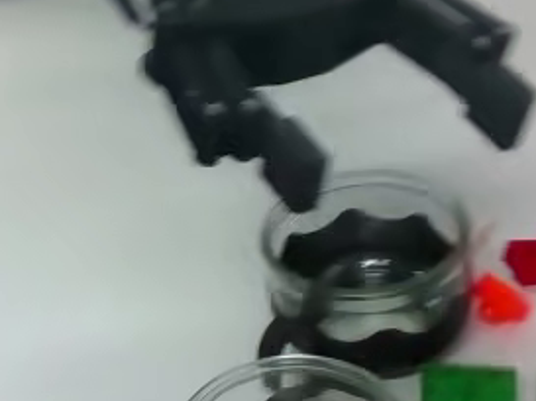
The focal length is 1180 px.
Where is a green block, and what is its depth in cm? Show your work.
Location: (470, 390)
Edges: (421, 390), (517, 390)
Size in the image = 517 - 421 = 96 px
True size: about 3.2 cm
Depth = focal length * true size / size in the image = 1180 * 3.2 / 96 = 39.3 cm
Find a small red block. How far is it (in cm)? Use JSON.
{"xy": [499, 301], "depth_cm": 44.9}
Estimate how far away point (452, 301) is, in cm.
42.0
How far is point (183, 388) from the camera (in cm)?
45.4
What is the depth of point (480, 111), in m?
0.411
